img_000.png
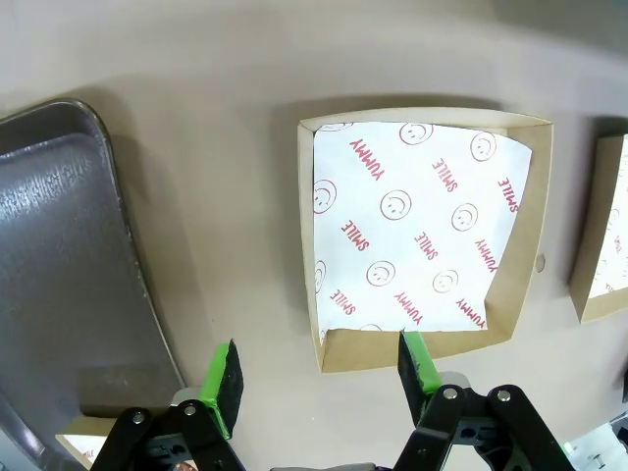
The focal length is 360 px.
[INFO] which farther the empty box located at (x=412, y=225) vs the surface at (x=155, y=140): empty box located at (x=412, y=225)
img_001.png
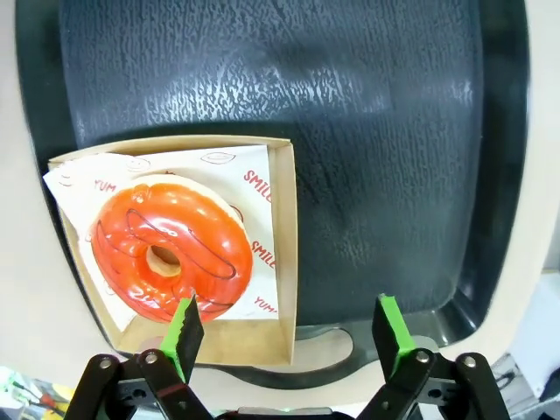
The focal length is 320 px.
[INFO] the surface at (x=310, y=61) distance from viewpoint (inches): 6
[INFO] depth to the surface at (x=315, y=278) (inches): 8
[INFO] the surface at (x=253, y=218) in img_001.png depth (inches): 6
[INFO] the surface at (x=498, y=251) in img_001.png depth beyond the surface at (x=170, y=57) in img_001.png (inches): 1
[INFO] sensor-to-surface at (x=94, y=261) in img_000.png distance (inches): 7
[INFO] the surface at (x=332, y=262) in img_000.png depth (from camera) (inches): 8
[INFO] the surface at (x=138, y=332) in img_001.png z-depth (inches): 8
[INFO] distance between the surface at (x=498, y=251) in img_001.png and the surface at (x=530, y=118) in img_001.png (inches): 4
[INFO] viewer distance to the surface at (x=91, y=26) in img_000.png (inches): 5
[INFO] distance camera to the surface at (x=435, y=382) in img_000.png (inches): 4
